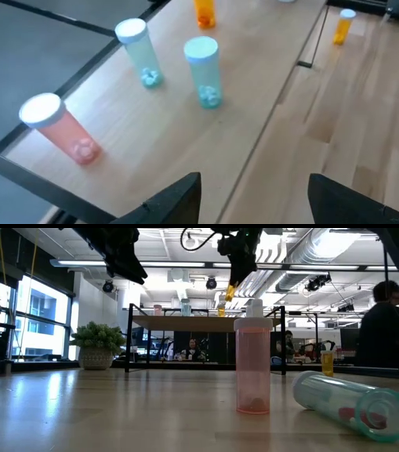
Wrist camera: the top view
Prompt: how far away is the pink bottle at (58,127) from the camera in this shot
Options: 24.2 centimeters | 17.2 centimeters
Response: 17.2 centimeters

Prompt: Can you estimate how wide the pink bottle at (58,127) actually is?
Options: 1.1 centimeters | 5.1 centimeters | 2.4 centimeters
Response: 2.4 centimeters

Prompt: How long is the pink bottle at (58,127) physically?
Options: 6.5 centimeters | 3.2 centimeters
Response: 6.5 centimeters

